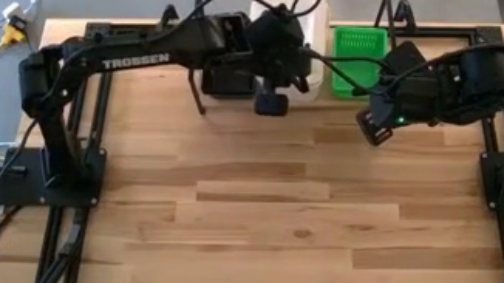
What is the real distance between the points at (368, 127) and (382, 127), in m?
0.021
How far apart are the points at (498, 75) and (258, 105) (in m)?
0.437
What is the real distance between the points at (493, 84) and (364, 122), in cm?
19.8
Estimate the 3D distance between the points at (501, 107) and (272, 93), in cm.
40.9
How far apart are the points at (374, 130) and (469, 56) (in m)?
0.179
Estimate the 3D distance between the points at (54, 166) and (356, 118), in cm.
55.9
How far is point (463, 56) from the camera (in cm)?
57.4
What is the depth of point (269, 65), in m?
0.819
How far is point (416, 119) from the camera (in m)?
0.598
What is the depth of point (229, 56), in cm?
72.5
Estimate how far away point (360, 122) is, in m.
0.695
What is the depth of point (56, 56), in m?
0.725
